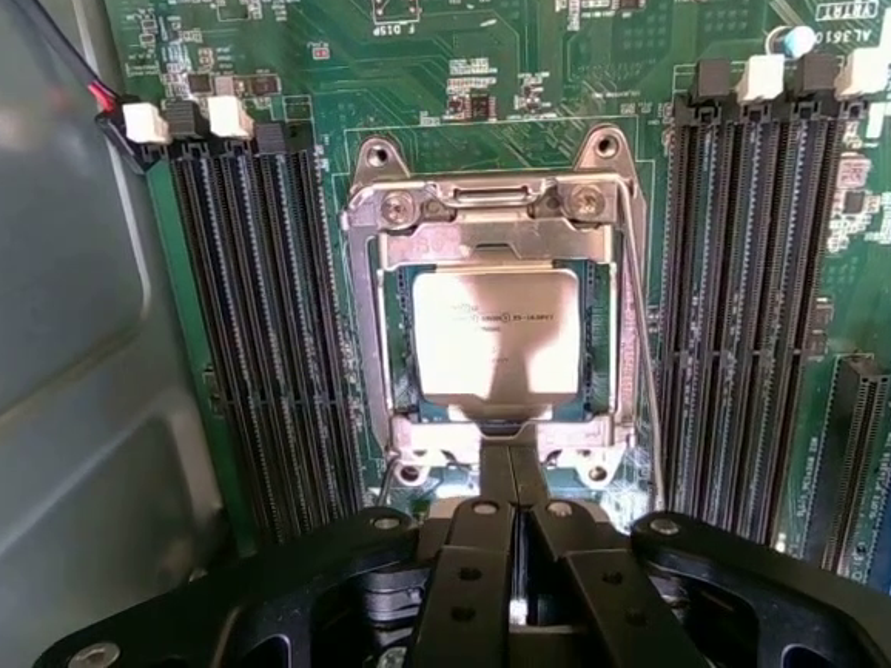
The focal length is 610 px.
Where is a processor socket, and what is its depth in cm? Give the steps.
Location: (497, 317)
Edge pixels: (355, 306), (632, 306)
Size in pixels = 632 - 355 = 277 px
Real size: about 7.5 cm
Depth = focal length * real size / size in pixels = 610 * 7.5 / 277 = 16.5 cm
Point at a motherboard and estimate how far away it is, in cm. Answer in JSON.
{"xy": [760, 70], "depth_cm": 12.3}
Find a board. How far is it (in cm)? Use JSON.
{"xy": [356, 31], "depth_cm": 14.4}
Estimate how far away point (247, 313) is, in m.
0.17
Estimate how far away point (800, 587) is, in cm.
8.5
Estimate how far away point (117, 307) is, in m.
0.15
